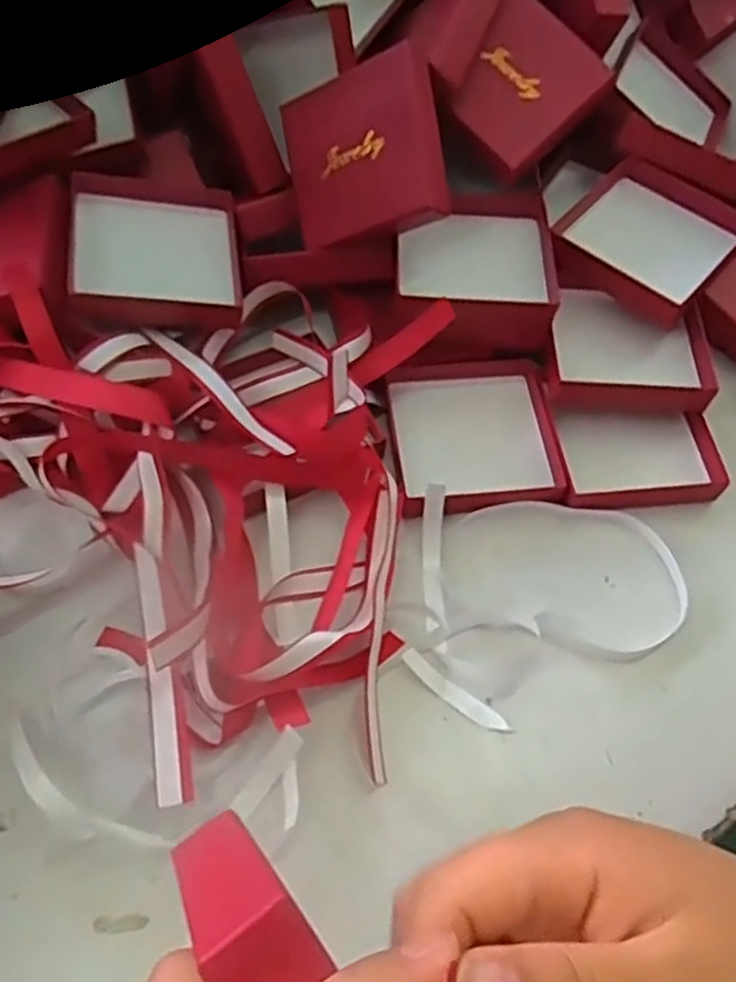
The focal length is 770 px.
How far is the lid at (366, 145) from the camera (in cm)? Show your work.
Opposite edges: (362, 62), (393, 232)
Actual size ≈ 9.8 cm
Size in the image = √((393 − 362)² + (232 − 62)²) = 173 px
Distance = focal length × actual size / size in the image = 770 × 9.8 / 173 = 43.6 cm
